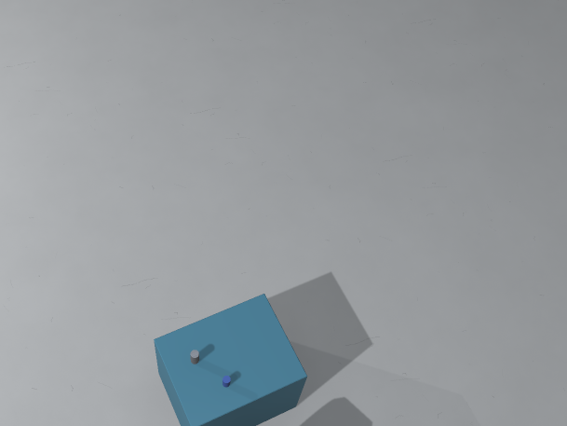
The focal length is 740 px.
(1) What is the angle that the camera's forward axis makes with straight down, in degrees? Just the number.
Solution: 31
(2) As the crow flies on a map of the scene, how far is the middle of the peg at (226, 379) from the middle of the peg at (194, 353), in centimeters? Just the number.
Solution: 2.8
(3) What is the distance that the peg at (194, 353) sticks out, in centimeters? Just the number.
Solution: 1.3
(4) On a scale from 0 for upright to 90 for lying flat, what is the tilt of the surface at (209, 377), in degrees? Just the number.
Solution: 90
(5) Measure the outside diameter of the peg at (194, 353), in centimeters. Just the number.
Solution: 0.6
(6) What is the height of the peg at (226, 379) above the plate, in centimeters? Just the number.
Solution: 0.9
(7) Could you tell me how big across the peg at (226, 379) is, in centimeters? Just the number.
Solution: 0.5
